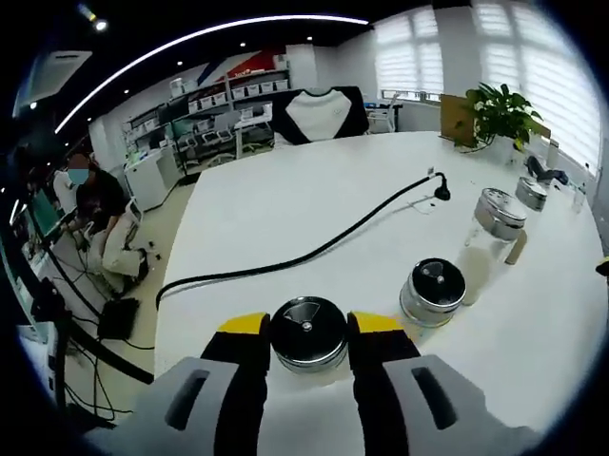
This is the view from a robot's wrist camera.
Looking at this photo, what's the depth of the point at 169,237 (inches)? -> Around 66.2 in.
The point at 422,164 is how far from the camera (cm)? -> Around 51.3 cm.
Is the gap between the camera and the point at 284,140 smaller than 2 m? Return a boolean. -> True
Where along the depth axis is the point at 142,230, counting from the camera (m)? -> Around 1.888 m.
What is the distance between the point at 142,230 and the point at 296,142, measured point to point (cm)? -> Around 236.1 cm.
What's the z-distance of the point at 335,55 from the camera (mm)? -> Around 3418 mm.
